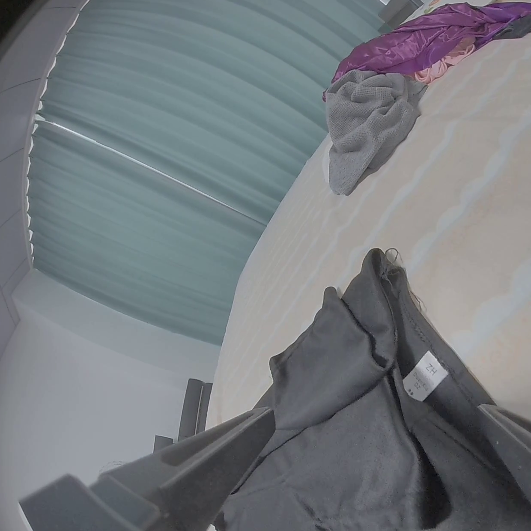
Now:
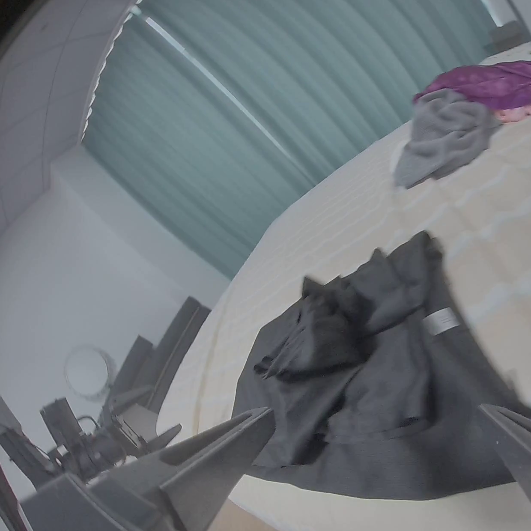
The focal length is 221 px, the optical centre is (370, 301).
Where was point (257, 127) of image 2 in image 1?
[191, 190]
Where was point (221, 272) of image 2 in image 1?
[211, 343]
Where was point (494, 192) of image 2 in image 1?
[449, 157]
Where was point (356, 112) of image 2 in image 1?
[280, 140]
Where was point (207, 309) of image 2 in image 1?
[210, 384]
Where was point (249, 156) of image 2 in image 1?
[195, 221]
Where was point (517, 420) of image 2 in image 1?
on the gripper
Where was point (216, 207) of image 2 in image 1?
[182, 282]
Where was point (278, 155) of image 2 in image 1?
[222, 209]
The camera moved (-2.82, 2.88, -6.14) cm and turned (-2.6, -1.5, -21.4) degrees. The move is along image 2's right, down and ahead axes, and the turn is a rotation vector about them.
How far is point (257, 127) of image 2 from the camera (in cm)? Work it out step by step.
Same point in image 1: (191, 190)
Lens distortion: too large to triangulate
Depth by eye ≈ 120.6 cm
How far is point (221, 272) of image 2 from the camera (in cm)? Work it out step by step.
Same point in image 1: (211, 343)
Lens distortion: too large to triangulate
Depth by eye ≈ 228.9 cm
